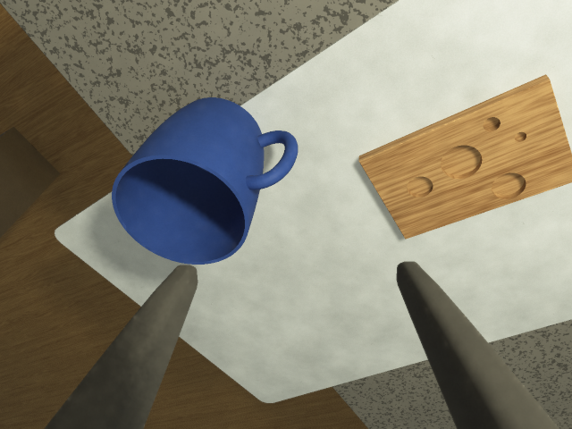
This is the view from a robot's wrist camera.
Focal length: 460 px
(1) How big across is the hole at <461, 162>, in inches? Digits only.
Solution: 1.3
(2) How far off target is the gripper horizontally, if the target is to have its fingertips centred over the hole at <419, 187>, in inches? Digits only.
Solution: 5.7
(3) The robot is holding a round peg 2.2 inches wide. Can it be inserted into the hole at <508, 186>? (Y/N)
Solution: N.
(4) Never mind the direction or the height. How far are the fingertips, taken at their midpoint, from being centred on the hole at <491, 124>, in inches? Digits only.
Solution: 5.3
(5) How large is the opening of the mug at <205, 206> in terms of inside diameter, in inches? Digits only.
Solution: 3.6
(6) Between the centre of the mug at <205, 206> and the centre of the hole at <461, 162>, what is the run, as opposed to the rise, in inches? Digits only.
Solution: 8.0
